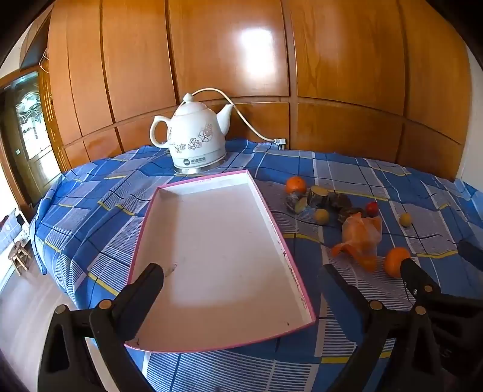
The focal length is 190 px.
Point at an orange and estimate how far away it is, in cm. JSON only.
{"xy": [295, 184], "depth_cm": 31.2}
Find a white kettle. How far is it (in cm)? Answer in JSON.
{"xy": [196, 132], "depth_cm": 39.2}
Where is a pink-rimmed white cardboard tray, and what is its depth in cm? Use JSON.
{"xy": [234, 289], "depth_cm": 19.5}
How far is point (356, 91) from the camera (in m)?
0.373
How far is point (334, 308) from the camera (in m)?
0.077
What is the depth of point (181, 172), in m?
0.452
